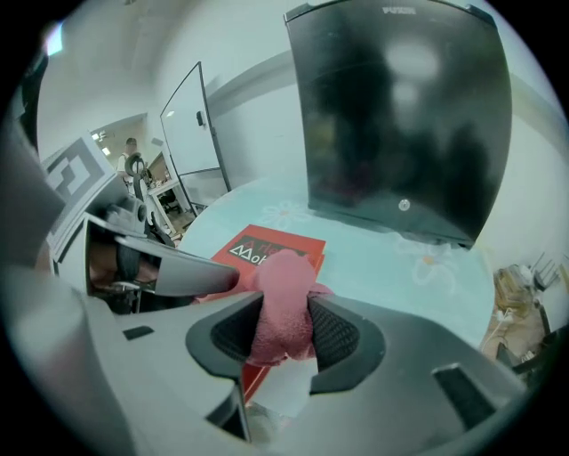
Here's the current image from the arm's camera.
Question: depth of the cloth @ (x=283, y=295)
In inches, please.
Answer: Roughly 4 inches

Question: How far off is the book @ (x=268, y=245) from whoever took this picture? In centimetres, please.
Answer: Roughly 22 centimetres

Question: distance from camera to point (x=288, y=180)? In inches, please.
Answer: Roughly 25 inches

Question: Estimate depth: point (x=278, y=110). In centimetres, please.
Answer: Roughly 75 centimetres

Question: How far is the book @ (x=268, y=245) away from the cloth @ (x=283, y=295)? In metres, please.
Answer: Roughly 0.13 metres

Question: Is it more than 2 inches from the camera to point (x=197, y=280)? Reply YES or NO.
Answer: YES

